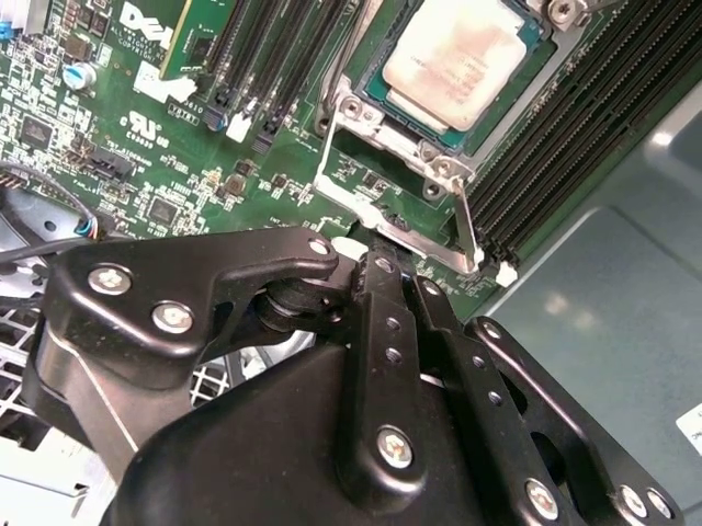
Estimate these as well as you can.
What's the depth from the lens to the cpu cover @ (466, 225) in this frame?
7.5in.
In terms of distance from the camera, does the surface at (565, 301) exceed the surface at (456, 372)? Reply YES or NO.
YES.
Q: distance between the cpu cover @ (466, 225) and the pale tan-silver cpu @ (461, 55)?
2.7in.
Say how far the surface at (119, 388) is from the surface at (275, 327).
2.0in.
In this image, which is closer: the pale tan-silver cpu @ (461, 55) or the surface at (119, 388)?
The surface at (119, 388).
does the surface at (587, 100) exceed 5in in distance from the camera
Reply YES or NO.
YES.
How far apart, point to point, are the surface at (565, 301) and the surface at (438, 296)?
3.5in.
